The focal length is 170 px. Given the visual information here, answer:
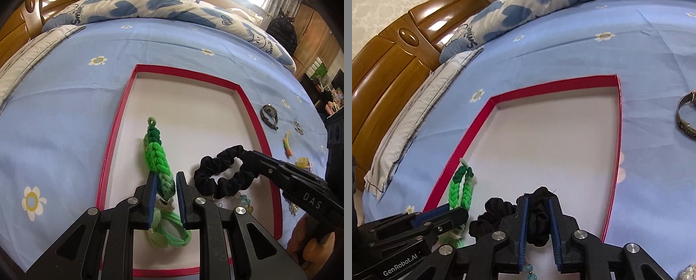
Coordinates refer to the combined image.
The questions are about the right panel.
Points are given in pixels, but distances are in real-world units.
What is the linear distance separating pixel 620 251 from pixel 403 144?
62.5 cm

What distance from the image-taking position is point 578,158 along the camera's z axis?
0.534ft

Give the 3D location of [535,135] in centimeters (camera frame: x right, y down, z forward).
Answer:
(1.4, -0.5, 21.4)

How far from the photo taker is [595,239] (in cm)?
6.8

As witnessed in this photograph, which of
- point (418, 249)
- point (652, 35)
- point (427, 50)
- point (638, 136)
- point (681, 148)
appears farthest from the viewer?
point (427, 50)

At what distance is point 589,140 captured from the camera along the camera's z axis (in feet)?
0.557

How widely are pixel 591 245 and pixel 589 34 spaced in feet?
1.336

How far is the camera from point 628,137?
148mm

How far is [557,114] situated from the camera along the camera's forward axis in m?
0.219

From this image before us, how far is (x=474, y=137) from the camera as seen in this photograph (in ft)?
0.877

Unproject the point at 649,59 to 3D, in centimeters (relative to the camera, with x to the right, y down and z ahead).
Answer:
(18.5, -12.8, 19.2)

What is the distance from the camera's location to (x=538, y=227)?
10.6 cm

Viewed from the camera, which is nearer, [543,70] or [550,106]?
[550,106]

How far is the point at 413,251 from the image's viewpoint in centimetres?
8.5

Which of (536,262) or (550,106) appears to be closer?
(536,262)

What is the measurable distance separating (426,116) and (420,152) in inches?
8.28

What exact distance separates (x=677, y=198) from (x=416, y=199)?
375 mm
